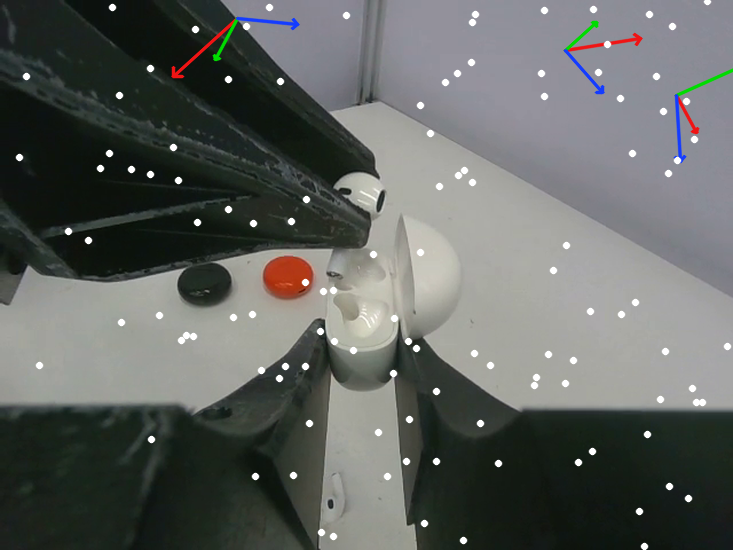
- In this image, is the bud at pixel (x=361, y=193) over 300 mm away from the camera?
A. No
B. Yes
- A
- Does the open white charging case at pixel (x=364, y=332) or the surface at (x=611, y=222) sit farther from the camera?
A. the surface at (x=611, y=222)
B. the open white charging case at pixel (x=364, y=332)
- A
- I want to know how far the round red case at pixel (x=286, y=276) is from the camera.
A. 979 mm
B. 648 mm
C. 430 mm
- C
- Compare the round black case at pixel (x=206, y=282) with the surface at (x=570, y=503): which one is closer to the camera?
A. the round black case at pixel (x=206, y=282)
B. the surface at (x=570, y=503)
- B
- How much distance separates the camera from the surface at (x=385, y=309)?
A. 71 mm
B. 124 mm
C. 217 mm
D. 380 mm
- B
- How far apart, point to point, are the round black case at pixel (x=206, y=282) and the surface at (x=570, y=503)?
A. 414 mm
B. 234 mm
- A
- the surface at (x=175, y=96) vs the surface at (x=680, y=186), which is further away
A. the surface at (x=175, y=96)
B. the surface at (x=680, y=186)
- B
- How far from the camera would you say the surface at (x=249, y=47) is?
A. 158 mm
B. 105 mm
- B
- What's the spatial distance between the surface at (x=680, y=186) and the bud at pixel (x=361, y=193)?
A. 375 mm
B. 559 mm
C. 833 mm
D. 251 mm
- B
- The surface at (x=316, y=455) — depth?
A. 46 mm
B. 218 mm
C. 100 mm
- C
